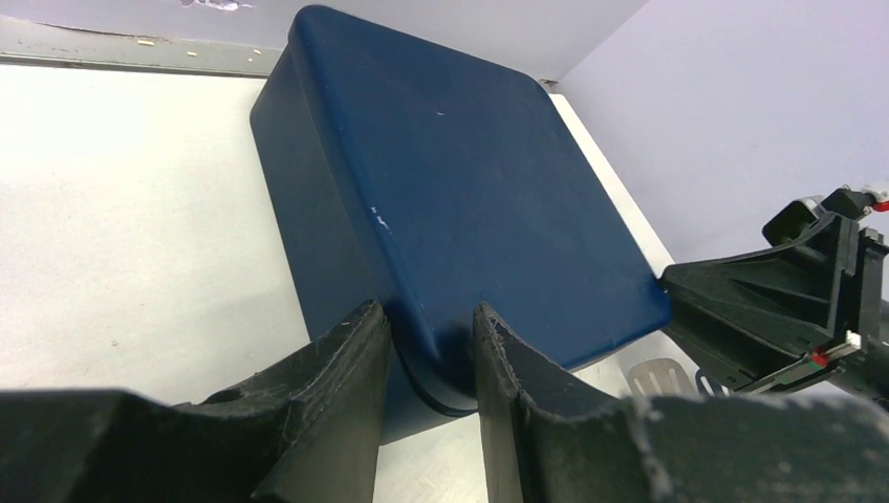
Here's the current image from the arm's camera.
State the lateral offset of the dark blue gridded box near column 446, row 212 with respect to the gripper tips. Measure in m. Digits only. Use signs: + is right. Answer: 0.006
